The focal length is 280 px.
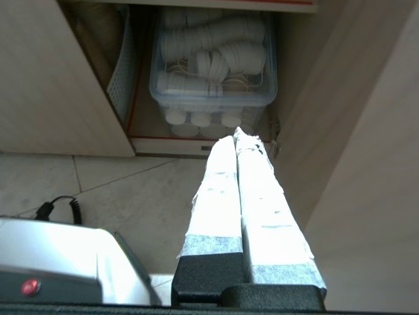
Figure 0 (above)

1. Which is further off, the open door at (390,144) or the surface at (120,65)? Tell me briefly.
Probably the surface at (120,65).
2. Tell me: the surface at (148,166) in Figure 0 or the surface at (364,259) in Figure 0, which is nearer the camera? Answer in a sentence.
Pretty sure it's the surface at (364,259) in Figure 0.
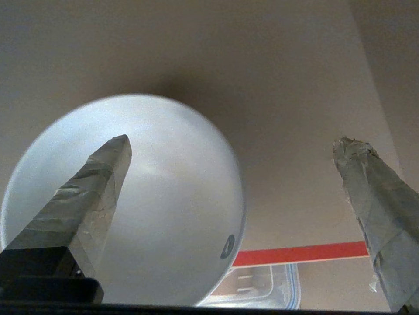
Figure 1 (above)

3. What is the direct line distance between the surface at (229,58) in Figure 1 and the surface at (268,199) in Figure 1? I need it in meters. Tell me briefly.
0.125 metres or so.
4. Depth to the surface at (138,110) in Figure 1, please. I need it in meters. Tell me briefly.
Approximately 0.163 metres.
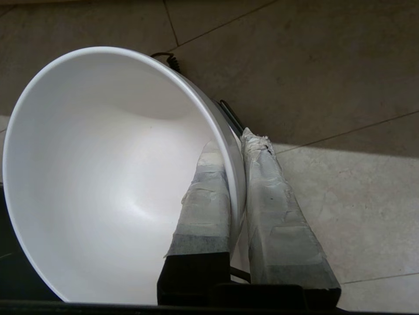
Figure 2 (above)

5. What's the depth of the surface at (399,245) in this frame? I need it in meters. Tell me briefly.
Maybe 0.603 metres.
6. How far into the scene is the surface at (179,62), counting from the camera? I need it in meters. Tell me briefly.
Close to 0.748 metres.
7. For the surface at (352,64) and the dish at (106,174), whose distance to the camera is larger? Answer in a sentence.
I'd go with the surface at (352,64).
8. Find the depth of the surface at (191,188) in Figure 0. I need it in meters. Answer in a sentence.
The surface at (191,188) in Figure 0 sits about 0.880 metres away.
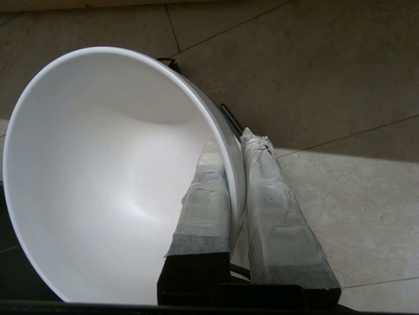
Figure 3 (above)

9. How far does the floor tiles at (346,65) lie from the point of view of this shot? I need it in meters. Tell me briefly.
Approximately 0.622 metres.
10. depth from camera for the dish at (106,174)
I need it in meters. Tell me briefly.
Depth: 0.169 metres.
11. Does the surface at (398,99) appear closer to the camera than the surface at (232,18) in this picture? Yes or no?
yes
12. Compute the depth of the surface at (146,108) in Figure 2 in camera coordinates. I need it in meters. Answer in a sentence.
It's 0.154 metres away.
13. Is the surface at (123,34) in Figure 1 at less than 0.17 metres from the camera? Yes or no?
no
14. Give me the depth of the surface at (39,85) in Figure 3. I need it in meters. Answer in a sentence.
It's roughly 0.128 metres from the lens.
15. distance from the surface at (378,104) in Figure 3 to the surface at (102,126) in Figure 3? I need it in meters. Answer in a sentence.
That's roughly 0.623 metres.
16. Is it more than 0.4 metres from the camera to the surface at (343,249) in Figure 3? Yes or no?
yes
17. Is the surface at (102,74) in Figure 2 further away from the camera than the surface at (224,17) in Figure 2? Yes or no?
no
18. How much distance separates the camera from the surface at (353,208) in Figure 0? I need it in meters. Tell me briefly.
Roughly 0.387 metres from the viewpoint.
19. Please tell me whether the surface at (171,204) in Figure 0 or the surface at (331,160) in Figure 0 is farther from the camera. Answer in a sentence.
The surface at (171,204) in Figure 0, it's more distant.
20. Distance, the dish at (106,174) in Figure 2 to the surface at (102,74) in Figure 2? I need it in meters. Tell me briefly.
Close to 0.060 metres.
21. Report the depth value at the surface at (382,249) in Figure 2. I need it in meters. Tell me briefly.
Roughly 0.615 metres from the viewpoint.
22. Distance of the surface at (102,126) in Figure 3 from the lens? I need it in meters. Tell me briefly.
Around 0.161 metres.
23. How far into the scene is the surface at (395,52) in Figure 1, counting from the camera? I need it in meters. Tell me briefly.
Somewhere near 0.223 metres.
